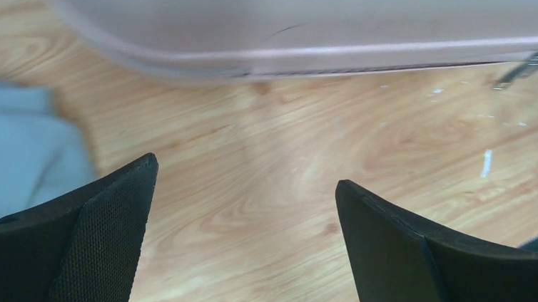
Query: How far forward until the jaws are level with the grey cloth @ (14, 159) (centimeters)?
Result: Roughly 3.6 cm.
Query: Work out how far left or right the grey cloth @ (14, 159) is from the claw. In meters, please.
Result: Looks like 0.154 m to the left.
